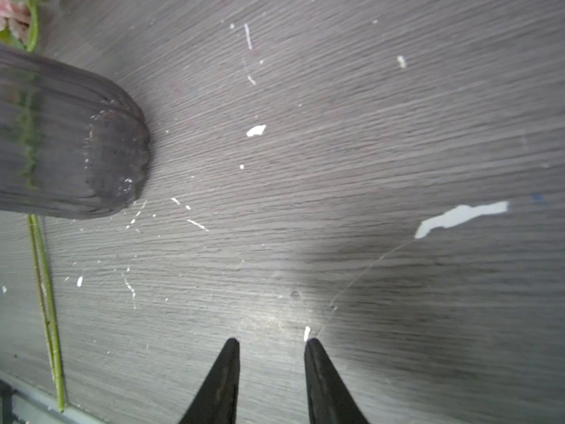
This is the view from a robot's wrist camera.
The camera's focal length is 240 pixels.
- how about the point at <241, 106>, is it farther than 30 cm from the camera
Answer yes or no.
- No
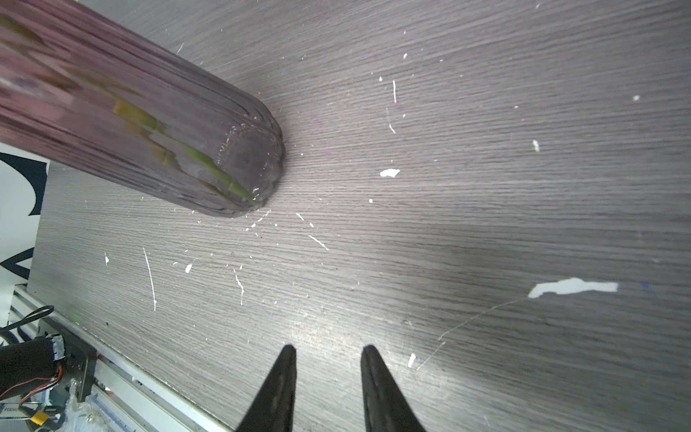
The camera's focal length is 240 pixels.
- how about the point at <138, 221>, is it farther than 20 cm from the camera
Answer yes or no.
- Yes
